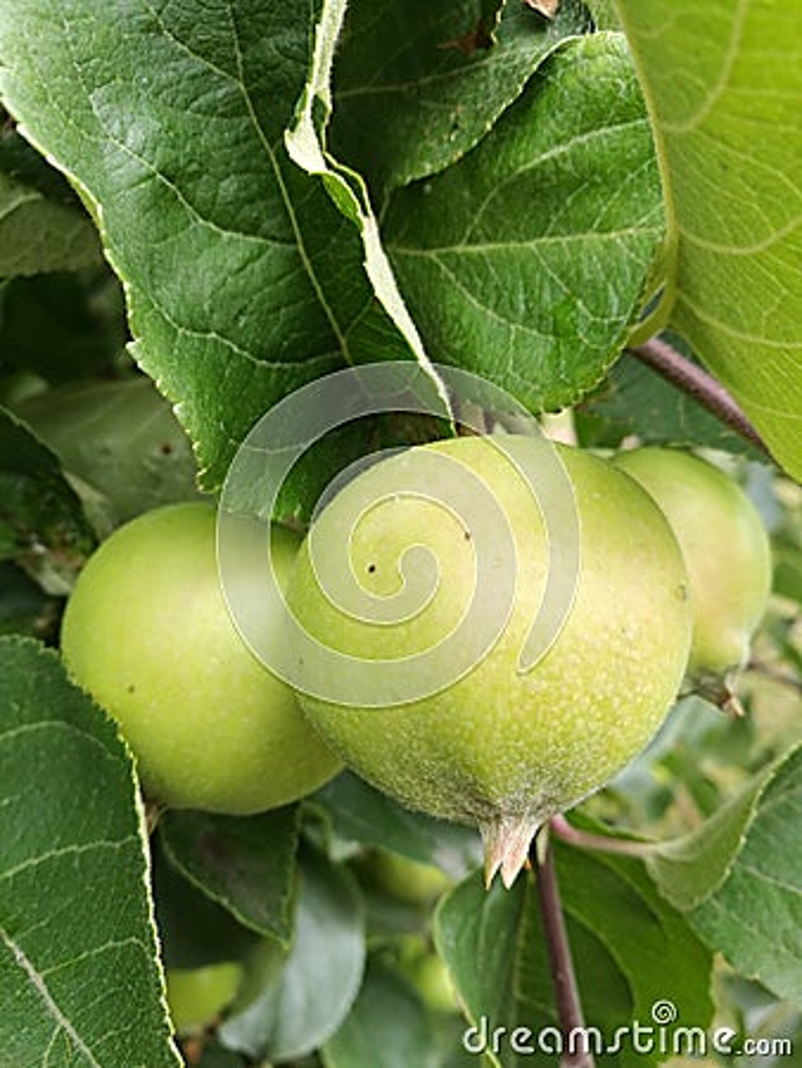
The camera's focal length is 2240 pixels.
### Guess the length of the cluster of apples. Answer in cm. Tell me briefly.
7.5 centimeters end to end.

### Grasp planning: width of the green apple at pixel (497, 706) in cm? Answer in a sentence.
My estimate is 4.3 centimeters.

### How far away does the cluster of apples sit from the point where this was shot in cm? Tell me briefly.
About 23.4 centimeters.

